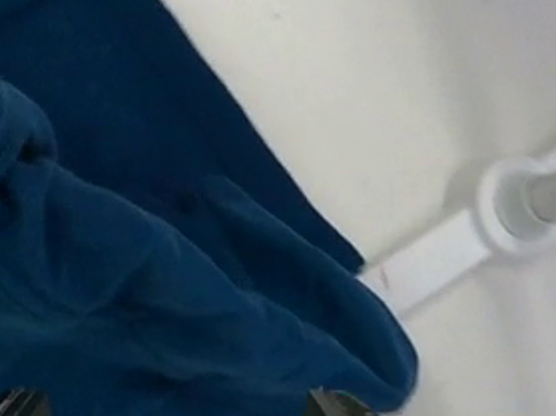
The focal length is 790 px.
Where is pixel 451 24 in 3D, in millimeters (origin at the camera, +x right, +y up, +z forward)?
(94, 100, 466)

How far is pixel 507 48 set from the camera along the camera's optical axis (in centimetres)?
47.9

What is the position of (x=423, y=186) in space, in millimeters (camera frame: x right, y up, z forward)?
(77, 11, 444)

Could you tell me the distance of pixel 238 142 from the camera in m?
0.400

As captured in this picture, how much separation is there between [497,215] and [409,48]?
0.338 ft

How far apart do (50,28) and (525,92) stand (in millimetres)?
272

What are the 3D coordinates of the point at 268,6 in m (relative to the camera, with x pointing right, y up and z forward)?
(-0.006, 0.103, 0.421)

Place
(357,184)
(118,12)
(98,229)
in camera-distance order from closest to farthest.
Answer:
(98,229) < (118,12) < (357,184)

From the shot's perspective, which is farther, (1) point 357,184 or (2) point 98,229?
(1) point 357,184

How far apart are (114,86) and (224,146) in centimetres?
6.1

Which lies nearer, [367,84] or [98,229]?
[98,229]

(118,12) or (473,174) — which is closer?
(118,12)

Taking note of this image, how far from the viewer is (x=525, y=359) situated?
18.00 inches

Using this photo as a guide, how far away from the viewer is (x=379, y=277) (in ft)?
1.328

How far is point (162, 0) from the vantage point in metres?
0.395

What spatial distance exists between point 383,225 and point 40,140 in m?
0.301

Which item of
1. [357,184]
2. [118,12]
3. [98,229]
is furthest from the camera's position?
[357,184]

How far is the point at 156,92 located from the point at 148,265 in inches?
9.17

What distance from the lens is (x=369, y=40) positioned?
44.2 cm

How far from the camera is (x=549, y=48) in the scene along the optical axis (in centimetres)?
49.2

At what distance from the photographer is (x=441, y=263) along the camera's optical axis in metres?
0.420

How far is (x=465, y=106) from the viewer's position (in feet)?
1.517

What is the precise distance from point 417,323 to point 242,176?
12.5cm
